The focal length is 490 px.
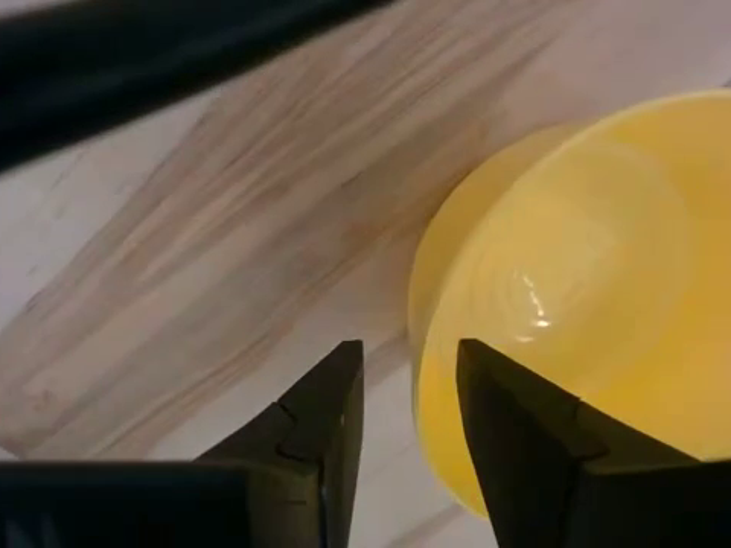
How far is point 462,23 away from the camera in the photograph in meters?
0.13

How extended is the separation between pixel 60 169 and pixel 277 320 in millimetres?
69

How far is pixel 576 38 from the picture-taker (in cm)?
13.6

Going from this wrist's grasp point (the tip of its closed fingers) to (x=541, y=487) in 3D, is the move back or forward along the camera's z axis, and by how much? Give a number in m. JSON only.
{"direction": "back", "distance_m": 0.042}

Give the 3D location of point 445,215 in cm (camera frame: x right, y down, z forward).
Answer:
(2.2, -1.6, 13.9)

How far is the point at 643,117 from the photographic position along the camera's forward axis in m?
0.12

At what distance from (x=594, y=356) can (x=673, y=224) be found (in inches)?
1.93

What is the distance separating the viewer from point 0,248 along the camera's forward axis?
0.13 metres

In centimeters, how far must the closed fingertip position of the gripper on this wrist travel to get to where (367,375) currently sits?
5.8

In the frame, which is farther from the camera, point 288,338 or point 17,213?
point 288,338

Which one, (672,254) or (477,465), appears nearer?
(477,465)

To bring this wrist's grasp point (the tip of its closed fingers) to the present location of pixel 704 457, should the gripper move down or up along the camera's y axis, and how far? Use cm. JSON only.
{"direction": "down", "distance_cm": 3.3}

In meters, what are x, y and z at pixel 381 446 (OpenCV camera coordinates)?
(0.006, 0.063, 0.177)

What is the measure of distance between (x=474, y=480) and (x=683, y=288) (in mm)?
93

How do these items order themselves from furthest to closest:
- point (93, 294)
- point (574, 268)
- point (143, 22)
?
point (574, 268) → point (93, 294) → point (143, 22)

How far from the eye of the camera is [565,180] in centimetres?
14.2

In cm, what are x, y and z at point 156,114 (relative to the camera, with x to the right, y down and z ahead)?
(-5.2, -3.9, 12.2)

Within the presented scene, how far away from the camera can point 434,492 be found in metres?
0.19

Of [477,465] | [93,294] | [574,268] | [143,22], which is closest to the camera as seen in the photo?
[477,465]

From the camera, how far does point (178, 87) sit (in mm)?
121

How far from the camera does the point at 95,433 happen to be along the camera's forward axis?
15.2cm

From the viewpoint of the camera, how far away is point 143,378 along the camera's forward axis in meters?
0.15

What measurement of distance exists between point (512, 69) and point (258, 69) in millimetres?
68

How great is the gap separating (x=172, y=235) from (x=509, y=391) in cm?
9.8

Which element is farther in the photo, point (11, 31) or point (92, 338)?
point (92, 338)

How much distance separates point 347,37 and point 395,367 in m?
0.10

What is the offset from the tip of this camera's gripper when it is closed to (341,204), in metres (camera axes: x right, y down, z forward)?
(-0.018, -0.040, 0.031)
